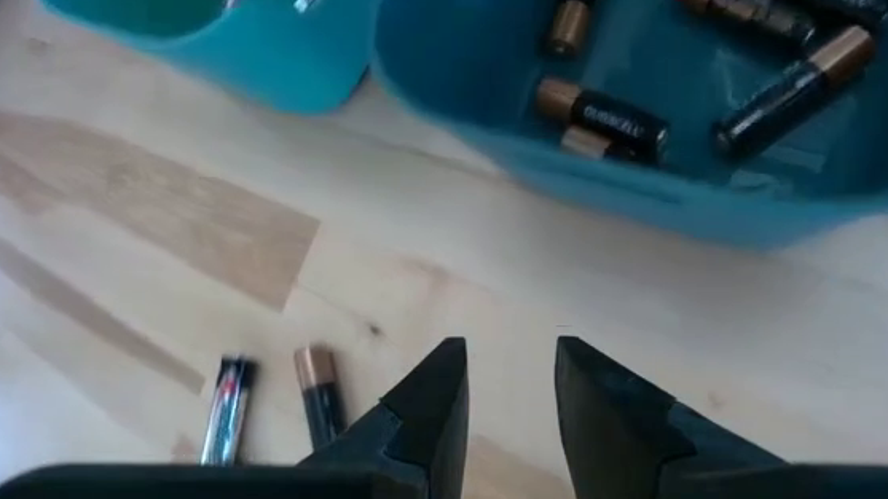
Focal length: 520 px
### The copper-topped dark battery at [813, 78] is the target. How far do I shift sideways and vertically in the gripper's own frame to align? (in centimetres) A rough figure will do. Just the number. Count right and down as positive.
10, -6

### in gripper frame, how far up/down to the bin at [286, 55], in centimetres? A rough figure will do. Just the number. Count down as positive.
-7

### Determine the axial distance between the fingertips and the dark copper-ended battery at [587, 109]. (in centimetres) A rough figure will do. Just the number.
10

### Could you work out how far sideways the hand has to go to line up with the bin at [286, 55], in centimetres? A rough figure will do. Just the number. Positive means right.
-8

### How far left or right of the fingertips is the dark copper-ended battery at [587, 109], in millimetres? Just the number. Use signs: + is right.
36

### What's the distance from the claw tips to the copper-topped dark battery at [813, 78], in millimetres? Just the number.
138

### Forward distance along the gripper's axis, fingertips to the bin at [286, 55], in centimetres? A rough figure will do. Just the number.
12

